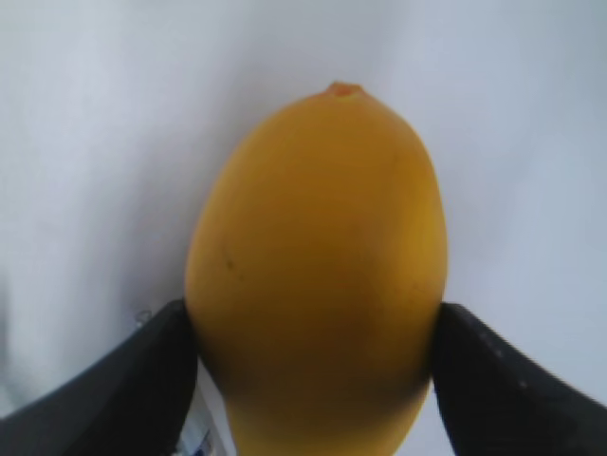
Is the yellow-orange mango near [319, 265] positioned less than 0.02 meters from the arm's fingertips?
No.
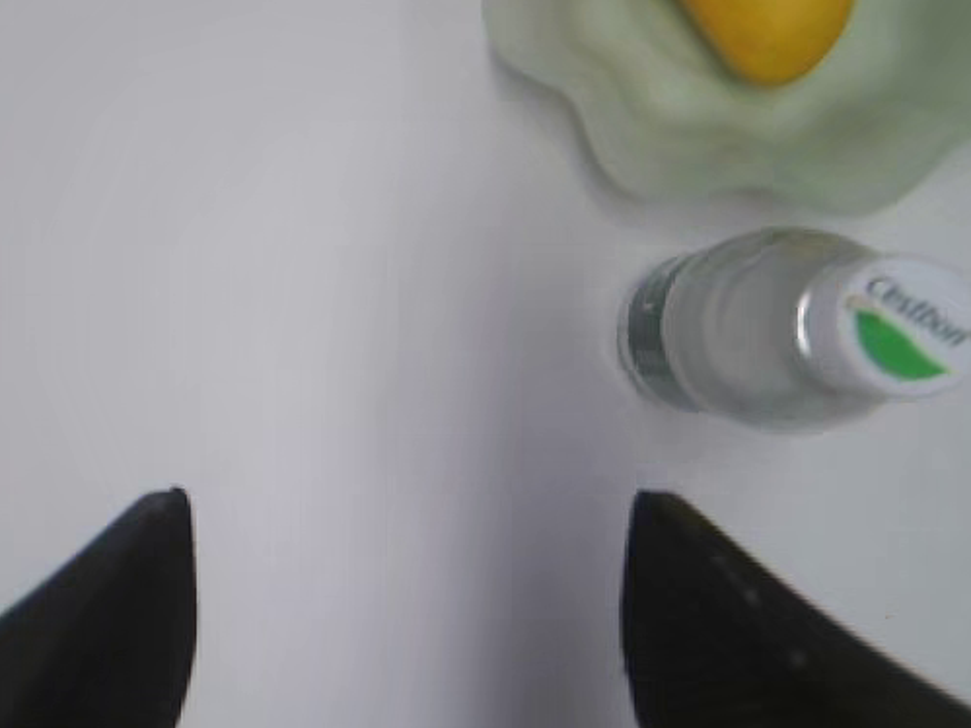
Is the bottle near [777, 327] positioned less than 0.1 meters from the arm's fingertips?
No.
